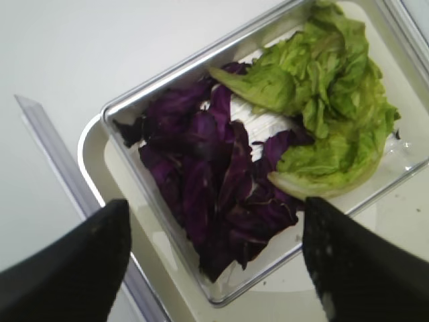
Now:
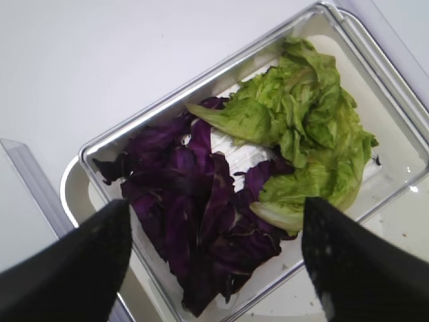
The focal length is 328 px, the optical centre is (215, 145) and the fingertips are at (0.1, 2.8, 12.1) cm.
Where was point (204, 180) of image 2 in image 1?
[223, 147]
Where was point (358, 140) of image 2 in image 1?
[382, 112]
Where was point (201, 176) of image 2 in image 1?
[221, 143]
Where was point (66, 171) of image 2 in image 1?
[84, 132]
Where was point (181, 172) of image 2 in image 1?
[202, 138]
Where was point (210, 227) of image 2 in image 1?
[228, 195]
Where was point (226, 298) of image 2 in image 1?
[242, 264]
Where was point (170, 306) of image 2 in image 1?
[188, 270]
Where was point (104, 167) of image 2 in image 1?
[124, 129]
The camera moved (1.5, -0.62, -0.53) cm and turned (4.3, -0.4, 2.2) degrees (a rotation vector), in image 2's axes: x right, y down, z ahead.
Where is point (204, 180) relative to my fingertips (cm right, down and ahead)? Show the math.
Match in image 1: (223, 147)
Lens distortion: small
Corrected for the turn = (223, 147) rotated by (-4.3, 0.4, -2.2) degrees = (226, 171)
Shift in x = 226 − 204 = 22 px
Pixels from centre = 226 − 215 = 11 px
Depth = (focal length × move right − pixels from centre × move ahead) / shift = (328 × 1.5 − 11 × (-0.53)) / 22 = (492 − (-5.83)) / 22 = 497.83 / 22 = 22.6 cm
Right of the camera = (x − centre x) × depth / focal length = (204 − 215) × 22.6 / 328 = -0.8 cm
Down from the camera = (y − centre y) × depth / focal length = (180 − 145) × 22.6 / 328 = 2.4 cm
From the fingertips = (right, down, depth) − fingertips = (-0.8, 2.4, 22.6) − (0.1, 2.8, 12.1) = (-0.9, -0.4, 10.5) cm
Between the fingers? no
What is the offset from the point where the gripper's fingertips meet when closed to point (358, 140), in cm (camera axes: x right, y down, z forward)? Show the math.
Match in image 1: (382, 112)
Lens distortion: small
Corrected for the turn = (382, 112) rotated by (-4.3, 0.4, -2.2) degrees = (383, 130)
Shift in x = 383 − 358 = 25 px
Pixels from centre = 383 − 215 = 168 px
Depth = (focal length × move right − pixels from centre × move ahead) / shift = (328 × 1.5 − 168 × (-0.53)) / 25 = (492 − (-89.04)) / 25 = 581.04 / 25 = 23.2 cm
Right of the camera = (x − centre x) × depth / focal length = (358 − 215) × 23.2 / 328 = 10.1 cm
Down from the camera = (y − centre y) × depth / focal length = (140 − 145) × 23.2 / 328 = -0.4 cm
From the fingertips = (right, down, depth) − fingertips = (10.1, -0.4, 23.2) − (0.1, 2.8, 12.1) = (10.0, -3.2, 11.1) cm
Between the fingers? no
